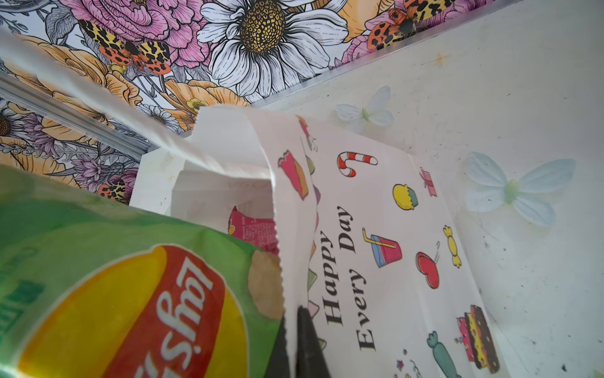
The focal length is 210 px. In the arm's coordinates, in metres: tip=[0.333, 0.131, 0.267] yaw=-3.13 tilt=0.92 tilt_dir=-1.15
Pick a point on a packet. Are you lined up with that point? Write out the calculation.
Packet: pixel (95, 292)
Going straight down, the gripper lands at: (374, 294)
Offset right in the picture ≈ -0.042 m
Offset up in the picture ≈ 0.012 m
Picture right, in the arm's axes = (cos(yaw), sin(yaw)) = (cos(-3.13), sin(-3.13)) = (-1.000, -0.012)
Picture up, in the arm's axes = (-sin(yaw), cos(yaw)) = (0.012, -1.000)
Move = offset right × picture right + offset up × picture up = -0.042 × (-1.000, -0.012) + 0.012 × (0.012, -1.000) = (0.042, -0.011) m
New position = tip + move = (0.333, 0.131) + (0.042, -0.011) = (0.375, 0.120) m
Length of the move = √(0.042² + (-0.011)²) = 0.043 m
Lined up (within 0.02 m)? 0.043 ≥ 0.02, so no
